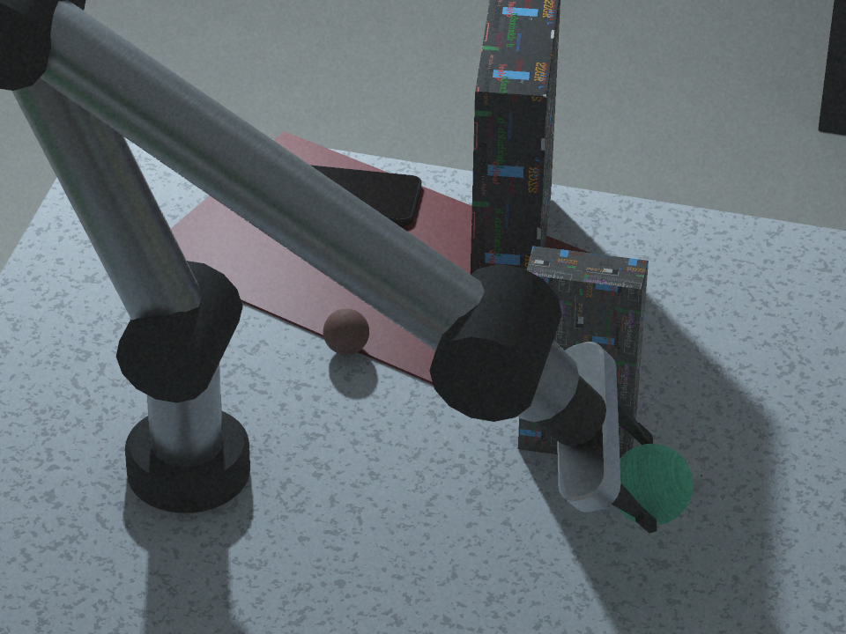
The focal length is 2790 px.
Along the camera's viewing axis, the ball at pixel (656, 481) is 2.13 m out.
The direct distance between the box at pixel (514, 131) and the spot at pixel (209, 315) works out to 0.33 m.
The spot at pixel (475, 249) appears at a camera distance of 2.40 m.
